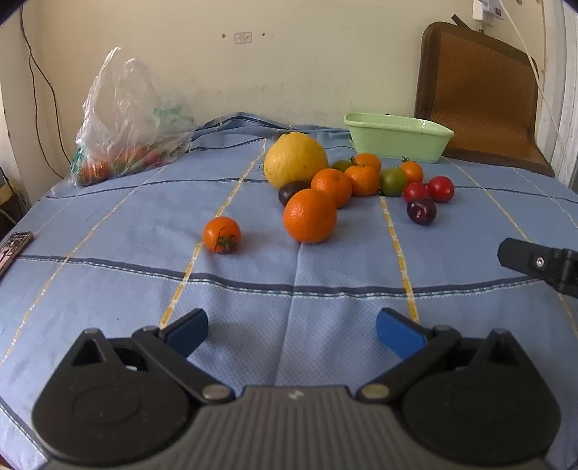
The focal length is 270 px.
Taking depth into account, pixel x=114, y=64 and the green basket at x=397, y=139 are 444 millimeters apart.
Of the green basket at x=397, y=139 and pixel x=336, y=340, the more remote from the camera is the green basket at x=397, y=139.
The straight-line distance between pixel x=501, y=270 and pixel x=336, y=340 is 149 millimeters.
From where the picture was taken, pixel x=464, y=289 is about 158 millimeters away.
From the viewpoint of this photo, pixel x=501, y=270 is 168 millimeters away.
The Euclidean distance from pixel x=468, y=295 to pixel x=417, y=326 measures 83 millimeters.
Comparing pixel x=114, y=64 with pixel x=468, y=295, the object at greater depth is pixel x=114, y=64.
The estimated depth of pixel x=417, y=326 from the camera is 102 millimeters.
